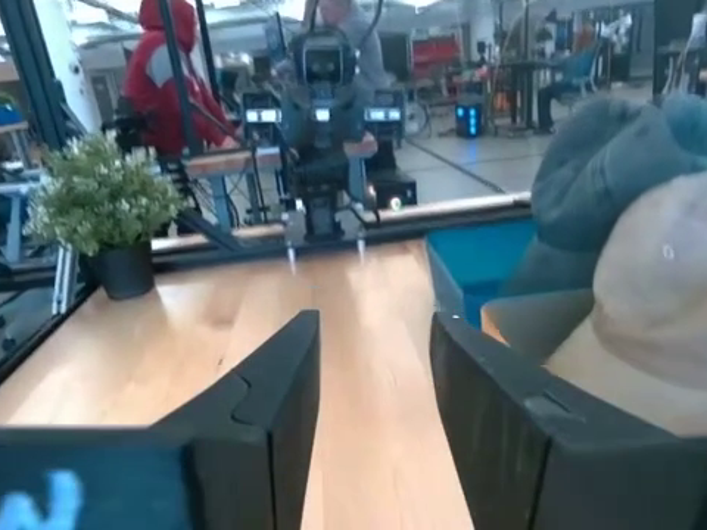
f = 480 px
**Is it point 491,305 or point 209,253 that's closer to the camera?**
point 491,305

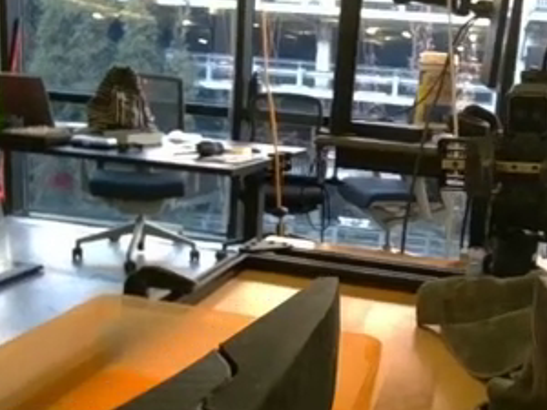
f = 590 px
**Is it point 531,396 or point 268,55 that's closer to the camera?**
point 531,396

